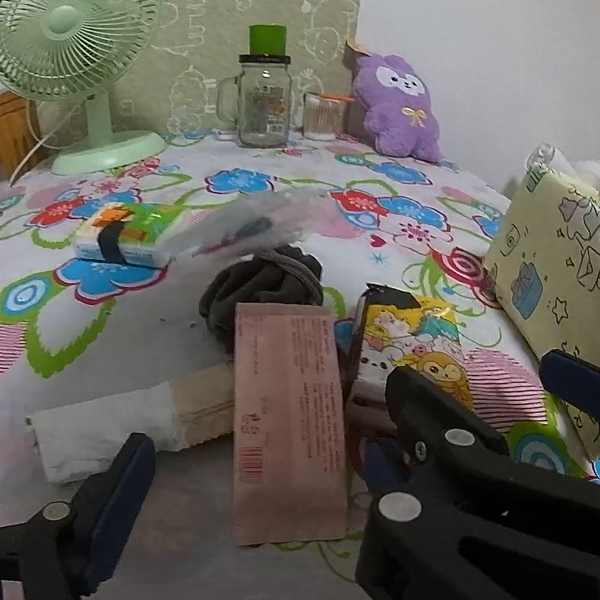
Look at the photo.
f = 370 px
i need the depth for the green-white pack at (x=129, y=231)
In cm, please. The green-white pack at (x=129, y=231) appears at a camera distance of 22.0 cm.
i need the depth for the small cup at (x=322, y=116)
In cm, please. The small cup at (x=322, y=116) appears at a camera distance of 49.4 cm.
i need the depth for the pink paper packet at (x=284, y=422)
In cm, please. The pink paper packet at (x=284, y=422) appears at a camera distance of 12.6 cm.
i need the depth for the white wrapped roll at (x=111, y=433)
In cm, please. The white wrapped roll at (x=111, y=433) appears at a camera distance of 12.4 cm.
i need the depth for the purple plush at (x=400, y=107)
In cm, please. The purple plush at (x=400, y=107) appears at a camera distance of 44.8 cm.
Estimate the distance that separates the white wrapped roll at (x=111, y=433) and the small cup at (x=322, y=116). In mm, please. As the crow flies, the white wrapped roll at (x=111, y=433) to the small cup at (x=322, y=116) is 564 mm.
